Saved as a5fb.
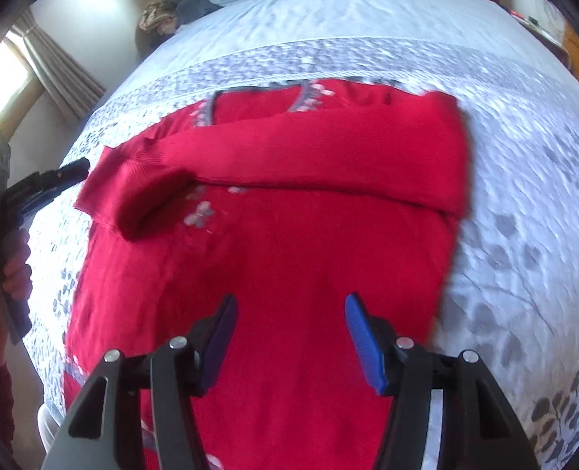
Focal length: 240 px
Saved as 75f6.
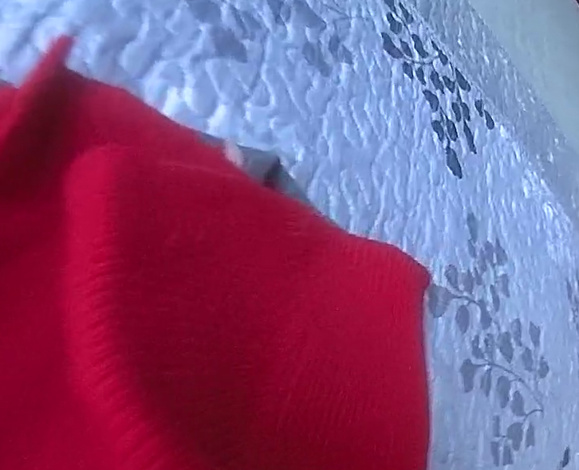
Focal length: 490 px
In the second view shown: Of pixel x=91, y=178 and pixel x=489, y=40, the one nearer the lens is pixel x=91, y=178.
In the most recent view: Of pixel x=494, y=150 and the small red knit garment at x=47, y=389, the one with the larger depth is pixel x=494, y=150.
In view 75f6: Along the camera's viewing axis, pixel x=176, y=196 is 5.9 inches out.
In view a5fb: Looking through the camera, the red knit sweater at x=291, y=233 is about 7.4 inches away.
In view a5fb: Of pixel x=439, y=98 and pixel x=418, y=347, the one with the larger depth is pixel x=439, y=98.
